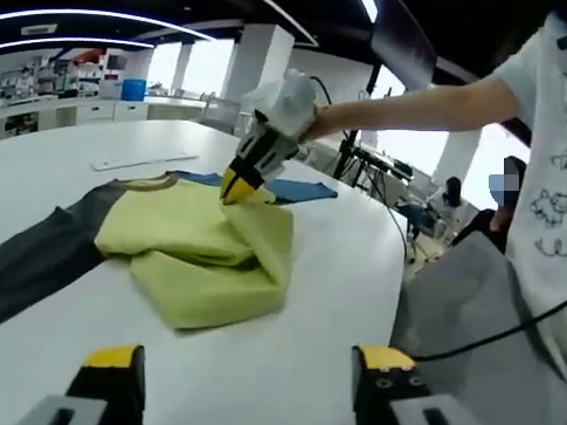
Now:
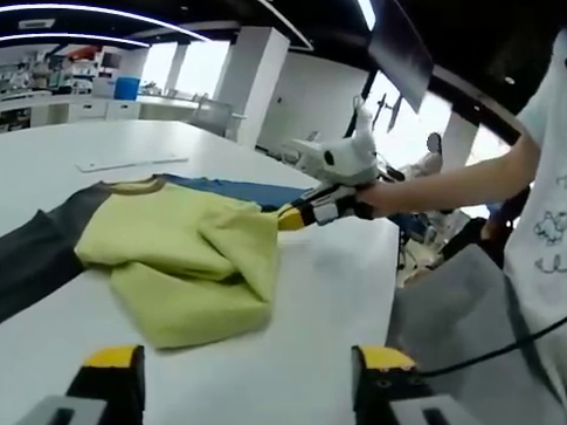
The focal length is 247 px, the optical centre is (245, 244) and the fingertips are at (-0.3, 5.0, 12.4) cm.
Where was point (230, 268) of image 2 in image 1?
[246, 255]
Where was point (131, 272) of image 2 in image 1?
[150, 260]
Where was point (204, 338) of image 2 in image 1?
[220, 320]
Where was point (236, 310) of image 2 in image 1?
[252, 294]
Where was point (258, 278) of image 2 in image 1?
[274, 263]
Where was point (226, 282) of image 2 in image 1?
[241, 268]
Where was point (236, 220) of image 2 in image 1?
[250, 211]
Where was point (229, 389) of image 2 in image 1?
[245, 368]
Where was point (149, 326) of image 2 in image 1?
[168, 309]
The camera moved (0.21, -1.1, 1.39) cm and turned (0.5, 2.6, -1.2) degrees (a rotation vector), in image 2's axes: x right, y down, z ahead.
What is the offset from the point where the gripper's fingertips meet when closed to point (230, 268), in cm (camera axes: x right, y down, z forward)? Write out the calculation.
Match in image 1: (246, 255)
Lens distortion: small
Corrected for the turn = (246, 255) rotated by (-0.5, -2.6, 1.2) degrees = (235, 257)
Parallax in y = 257 − 268 = -11 px
Pixels from centre = 257 − 244 = 13 px
Depth = (focal length × move down − pixels from centre × move ahead) / parallax = (247 × (-1.1) − 13 × 1.39) / (-11) = (-271.7 − 18.07) / (-11) = -289.77 / (-11) = 26.3 cm
Right of the camera = (x − centre x) × depth / focal length = (230 − 245) × 26.3 / 247 = -1.6 cm
Down from the camera = (y − centre y) × depth / focal length = (268 − 244) × 26.3 / 247 = 2.6 cm
From the fingertips = (right, down, depth) − fingertips = (-1.6, 2.6, 26.3) − (-0.3, 5.0, 12.4) = (-1.3, -2.4, 13.9) cm
Would the fingertips close on that exact spot? no
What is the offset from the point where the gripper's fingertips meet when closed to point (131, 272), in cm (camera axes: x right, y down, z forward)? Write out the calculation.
Match in image 1: (150, 260)
Lens distortion: too large to triangulate
Depth ≈ 22.0 cm
Right of the camera ≈ -11.1 cm
Down from the camera ≈ 2.7 cm
From the fingertips = (right, down, depth) − fingertips = (-11.1, 2.7, 22.0) − (-0.3, 5.0, 12.4) = (-10.8, -2.3, 9.6) cm
Would the fingertips close on that exact spot? no
